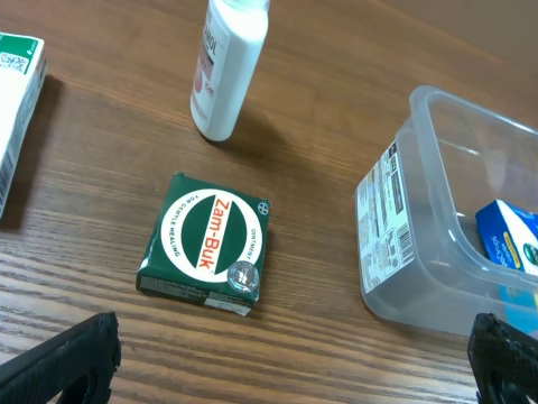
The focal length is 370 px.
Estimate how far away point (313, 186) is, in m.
0.283
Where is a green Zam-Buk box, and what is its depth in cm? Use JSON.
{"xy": [202, 264], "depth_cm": 18.8}
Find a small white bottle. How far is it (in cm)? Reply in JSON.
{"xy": [220, 85], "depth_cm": 22.8}
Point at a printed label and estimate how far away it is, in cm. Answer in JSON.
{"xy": [383, 230], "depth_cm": 22.5}
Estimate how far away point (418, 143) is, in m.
0.203
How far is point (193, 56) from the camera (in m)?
0.316
